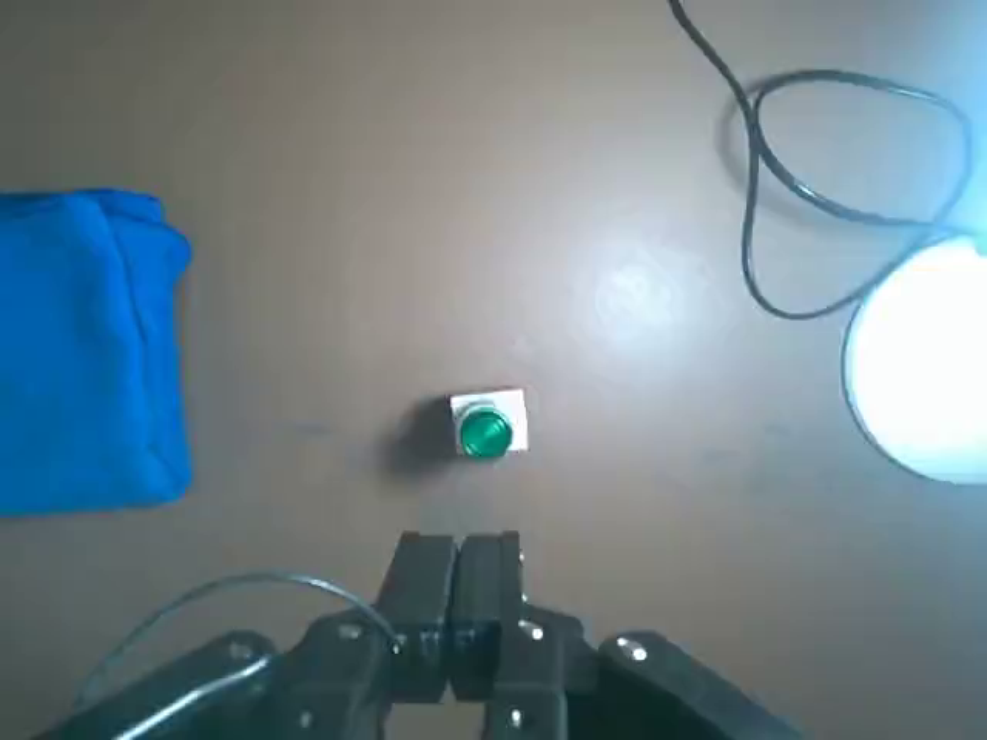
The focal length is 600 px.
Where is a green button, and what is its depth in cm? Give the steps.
Position in the image: (485, 430)
Endpoints: (460, 432), (512, 432)
Size in the image = 512 - 460 = 52 px
Real size: about 2.3 cm
Distance = focal length * real size / size in the image = 600 * 2.3 / 52 = 26.5 cm
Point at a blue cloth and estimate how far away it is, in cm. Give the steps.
Position in the image: (94, 261)
Endpoints: (95, 191), (95, 509)
Size in the image = 509 - 191 = 318 px
Real size: about 17.6 cm
Distance = focal length * real size / size in the image = 600 * 17.6 / 318 = 33.2 cm
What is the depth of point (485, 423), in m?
0.27
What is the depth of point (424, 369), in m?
0.34
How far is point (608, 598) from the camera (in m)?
0.36
